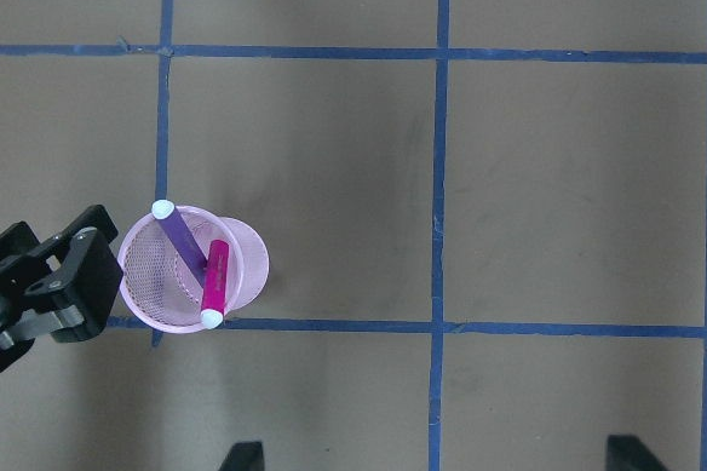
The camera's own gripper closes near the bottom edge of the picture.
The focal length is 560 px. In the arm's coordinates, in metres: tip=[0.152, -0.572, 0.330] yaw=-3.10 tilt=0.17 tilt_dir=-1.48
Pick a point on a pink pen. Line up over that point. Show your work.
Pink pen: at (213, 299)
Where the gripper would land: (409, 336)
Error right in the image ≈ -0.134 m
Error up in the image ≈ 0.038 m
Image right, in the arm's axes = (cos(yaw), sin(yaw)) = (cos(-3.10), sin(-3.10)) = (-0.999, -0.042)
Image up, in the arm's axes = (-sin(yaw), cos(yaw)) = (0.042, -0.999)
Move = error right · image right + error up · image up = -0.134 · (-0.999, -0.042) + 0.038 · (0.042, -0.999) = (0.135, -0.032) m
Target = tip + move = (0.152, -0.572) + (0.135, -0.032) = (0.287, -0.604) m
Distance to move = √(0.135² + (-0.032)²) = 0.139 m
Lined up before the move (within 0.02 m)? 0.139 ≥ 0.02, so no
